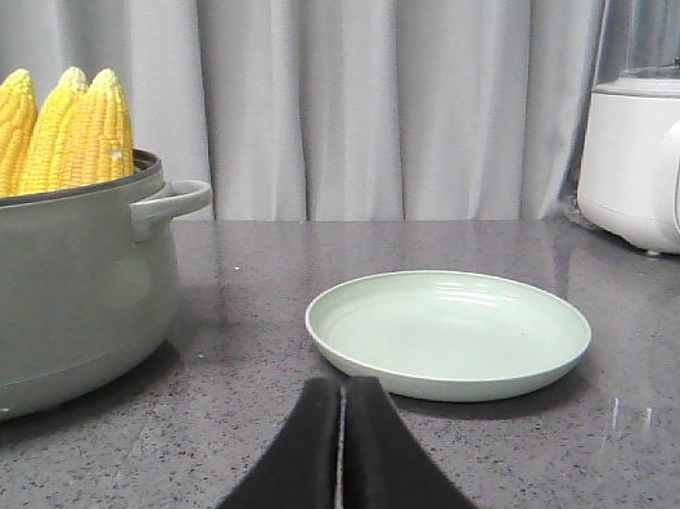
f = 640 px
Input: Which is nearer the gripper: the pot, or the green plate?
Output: pot
